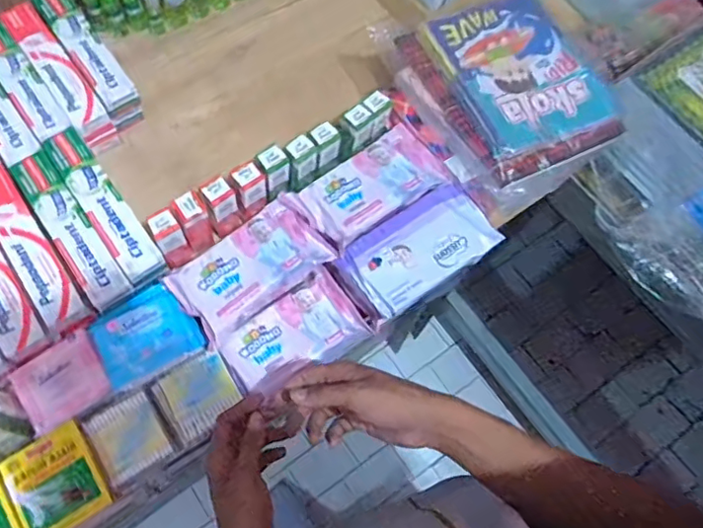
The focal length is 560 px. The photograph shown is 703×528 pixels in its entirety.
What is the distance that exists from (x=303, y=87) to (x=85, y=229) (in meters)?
0.376

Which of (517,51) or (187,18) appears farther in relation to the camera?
(187,18)

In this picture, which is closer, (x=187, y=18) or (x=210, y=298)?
(x=210, y=298)

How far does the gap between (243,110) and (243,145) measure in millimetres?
54

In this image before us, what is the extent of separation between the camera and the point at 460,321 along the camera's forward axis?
4.550ft

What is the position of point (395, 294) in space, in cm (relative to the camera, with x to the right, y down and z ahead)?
(4.7, 3.4, 65.2)

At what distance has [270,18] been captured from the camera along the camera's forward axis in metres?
0.867

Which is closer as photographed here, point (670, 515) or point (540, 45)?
point (670, 515)

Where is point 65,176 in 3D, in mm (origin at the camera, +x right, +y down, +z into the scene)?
(-343, -106, 638)

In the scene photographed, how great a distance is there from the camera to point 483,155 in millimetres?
684

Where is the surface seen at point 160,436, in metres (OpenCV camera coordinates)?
(-0.202, 0.182, 0.577)

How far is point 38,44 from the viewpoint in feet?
2.287

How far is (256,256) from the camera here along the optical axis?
633mm

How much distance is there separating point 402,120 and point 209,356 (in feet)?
1.269

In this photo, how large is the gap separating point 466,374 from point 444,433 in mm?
1017

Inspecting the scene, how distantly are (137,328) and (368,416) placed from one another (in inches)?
10.55

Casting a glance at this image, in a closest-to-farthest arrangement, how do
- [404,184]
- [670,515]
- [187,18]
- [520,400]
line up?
[670,515] < [404,184] < [187,18] < [520,400]

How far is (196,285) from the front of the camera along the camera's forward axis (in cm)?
61.5

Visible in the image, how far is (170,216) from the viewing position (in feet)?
2.008

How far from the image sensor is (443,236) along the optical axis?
67.9cm

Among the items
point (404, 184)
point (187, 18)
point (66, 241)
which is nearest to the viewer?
point (66, 241)

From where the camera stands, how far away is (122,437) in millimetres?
581

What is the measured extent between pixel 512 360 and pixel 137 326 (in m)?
1.000
